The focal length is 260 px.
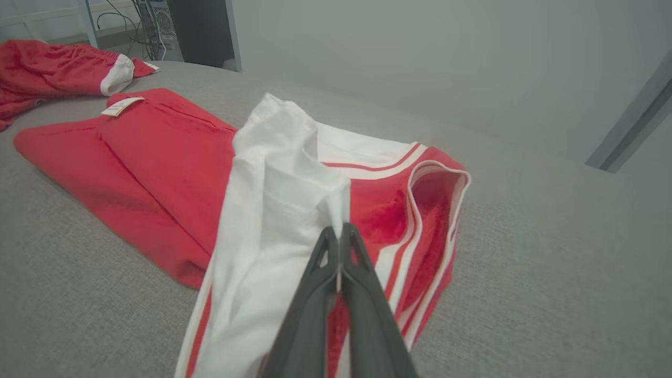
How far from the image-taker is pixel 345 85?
66.8 cm

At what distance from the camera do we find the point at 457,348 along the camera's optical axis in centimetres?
13.0

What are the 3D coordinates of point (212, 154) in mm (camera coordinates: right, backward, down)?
(-92, -194, -42)

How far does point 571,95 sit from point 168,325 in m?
0.691

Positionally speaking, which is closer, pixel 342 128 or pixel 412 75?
pixel 342 128

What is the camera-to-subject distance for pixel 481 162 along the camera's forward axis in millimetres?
256

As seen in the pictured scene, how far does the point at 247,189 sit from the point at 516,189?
0.741 feet

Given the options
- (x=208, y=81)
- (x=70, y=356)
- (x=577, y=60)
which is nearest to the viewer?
(x=70, y=356)

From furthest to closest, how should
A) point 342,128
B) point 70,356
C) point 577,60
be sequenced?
point 577,60 > point 342,128 > point 70,356

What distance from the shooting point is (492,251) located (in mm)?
172

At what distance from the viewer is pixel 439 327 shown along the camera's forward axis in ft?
0.449

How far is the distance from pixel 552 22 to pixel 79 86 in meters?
0.718

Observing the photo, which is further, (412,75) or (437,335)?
(412,75)

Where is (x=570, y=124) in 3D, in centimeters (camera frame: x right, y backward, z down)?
(47.0, -50.0, -17.2)

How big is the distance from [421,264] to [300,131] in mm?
102

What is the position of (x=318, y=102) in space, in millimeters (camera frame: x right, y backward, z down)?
(-23, -349, -146)

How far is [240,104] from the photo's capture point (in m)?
0.319

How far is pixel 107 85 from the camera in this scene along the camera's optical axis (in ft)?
1.010

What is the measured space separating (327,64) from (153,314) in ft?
2.226

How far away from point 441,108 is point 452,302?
1.845ft

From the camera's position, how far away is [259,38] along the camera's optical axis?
703mm

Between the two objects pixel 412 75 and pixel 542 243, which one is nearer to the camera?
pixel 542 243

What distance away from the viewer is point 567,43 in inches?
17.02
